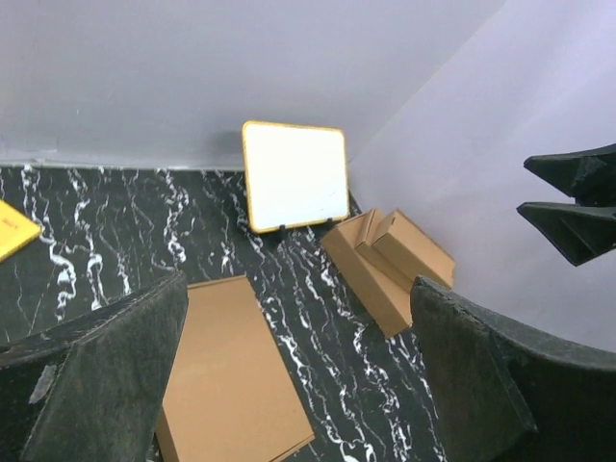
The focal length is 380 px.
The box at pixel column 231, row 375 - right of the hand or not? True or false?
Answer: false
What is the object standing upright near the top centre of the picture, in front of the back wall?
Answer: It is a white, rectangular, panel-like object with a cream-coloured edge and small dark feet.
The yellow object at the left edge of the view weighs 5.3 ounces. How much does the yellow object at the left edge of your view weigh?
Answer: 5.3 ounces
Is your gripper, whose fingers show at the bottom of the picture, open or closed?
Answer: It is open.
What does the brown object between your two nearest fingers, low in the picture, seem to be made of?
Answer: It seems to be made of cardboard.
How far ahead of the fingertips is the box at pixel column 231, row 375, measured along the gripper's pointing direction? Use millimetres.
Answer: 97 millimeters
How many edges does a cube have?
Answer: Twelve edges
